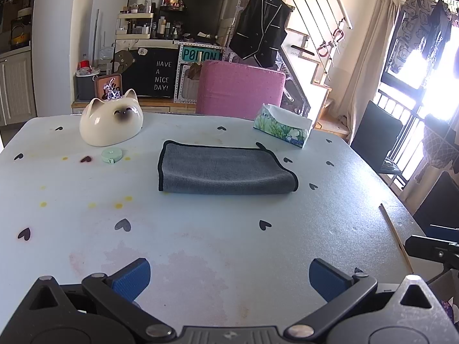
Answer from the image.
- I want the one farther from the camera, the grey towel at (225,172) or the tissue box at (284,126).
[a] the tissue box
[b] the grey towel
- a
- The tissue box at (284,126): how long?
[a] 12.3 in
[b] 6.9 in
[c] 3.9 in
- b
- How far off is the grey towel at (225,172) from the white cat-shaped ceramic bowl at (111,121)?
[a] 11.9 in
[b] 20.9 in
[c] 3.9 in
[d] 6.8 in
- a
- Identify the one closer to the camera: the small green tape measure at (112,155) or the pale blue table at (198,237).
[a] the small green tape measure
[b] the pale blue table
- b
